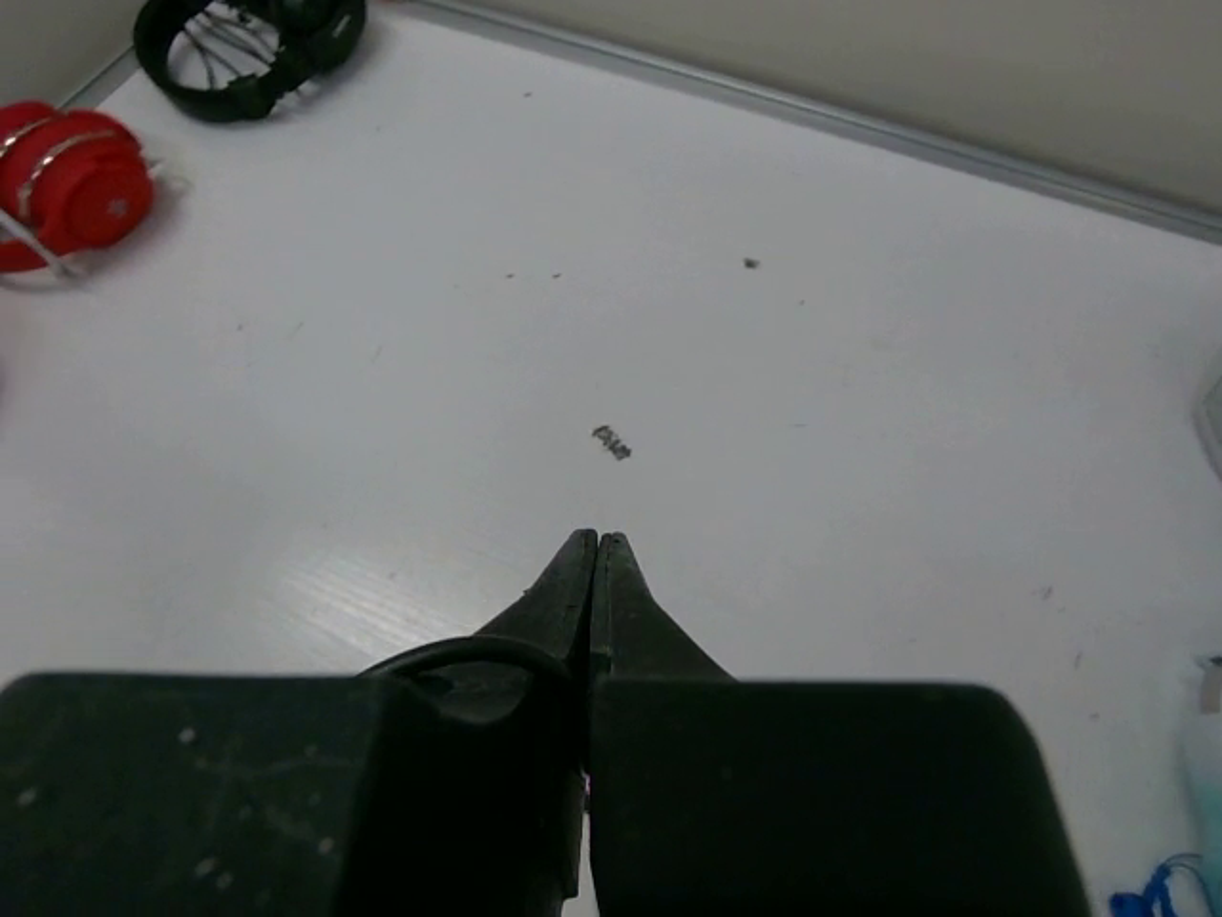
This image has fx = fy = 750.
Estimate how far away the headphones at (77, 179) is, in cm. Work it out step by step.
True size ~ 9.7 cm
Endpoints: (77, 111), (77, 251)
Size in pixels = 251 - 111 = 140 px
Distance from the camera = focal length * true size / size in pixels = 750 * 9.7 / 140 = 52.0 cm
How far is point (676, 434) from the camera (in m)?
0.467
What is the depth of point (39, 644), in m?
0.426
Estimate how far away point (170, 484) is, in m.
0.468
